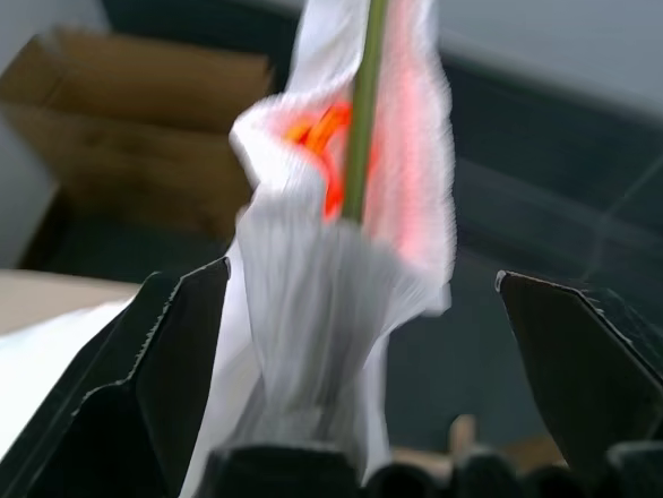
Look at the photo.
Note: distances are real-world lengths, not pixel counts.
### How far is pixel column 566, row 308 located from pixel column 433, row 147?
Around 0.063 m

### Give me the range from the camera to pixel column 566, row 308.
Around 0.080 m

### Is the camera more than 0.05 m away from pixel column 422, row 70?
Yes

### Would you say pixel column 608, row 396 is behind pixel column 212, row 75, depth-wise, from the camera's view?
No

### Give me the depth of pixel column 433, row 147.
Around 0.127 m

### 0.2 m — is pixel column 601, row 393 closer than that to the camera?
Yes

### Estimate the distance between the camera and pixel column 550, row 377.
Around 0.086 m

